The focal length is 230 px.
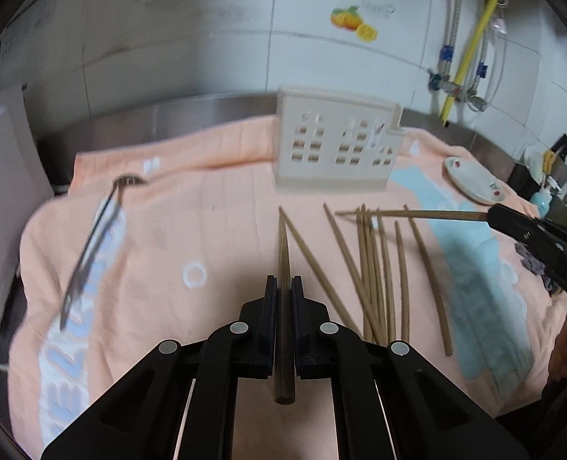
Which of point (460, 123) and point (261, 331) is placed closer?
point (261, 331)

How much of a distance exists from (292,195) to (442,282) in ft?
0.769

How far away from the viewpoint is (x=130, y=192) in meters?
0.270

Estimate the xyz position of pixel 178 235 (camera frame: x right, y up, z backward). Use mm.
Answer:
(-121, -7, -247)

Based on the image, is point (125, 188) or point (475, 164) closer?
point (125, 188)

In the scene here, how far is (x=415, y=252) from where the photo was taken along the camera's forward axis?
0.863 feet

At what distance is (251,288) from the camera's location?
0.694ft

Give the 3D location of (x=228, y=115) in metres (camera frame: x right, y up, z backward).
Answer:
(-0.089, 0.184, -0.331)

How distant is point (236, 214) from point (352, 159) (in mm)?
174

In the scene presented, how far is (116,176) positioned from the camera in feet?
1.014

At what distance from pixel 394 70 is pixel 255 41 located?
11.10 inches

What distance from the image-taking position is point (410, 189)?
373mm

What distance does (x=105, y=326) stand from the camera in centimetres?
15.2

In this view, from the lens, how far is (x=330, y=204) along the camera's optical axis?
31.3 cm

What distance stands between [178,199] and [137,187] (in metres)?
0.068

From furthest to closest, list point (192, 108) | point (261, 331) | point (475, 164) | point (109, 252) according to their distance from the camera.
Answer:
point (475, 164)
point (192, 108)
point (109, 252)
point (261, 331)

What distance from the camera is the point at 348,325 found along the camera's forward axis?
0.190m

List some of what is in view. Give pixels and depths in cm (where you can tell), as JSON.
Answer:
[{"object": "cream utensil holder", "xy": [336, 144], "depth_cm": 28.1}, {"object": "peach towel", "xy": [208, 215], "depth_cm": 27.4}, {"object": "wooden chopstick", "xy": [284, 320]}, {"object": "metal spoon", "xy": [128, 180], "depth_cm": 26.7}]
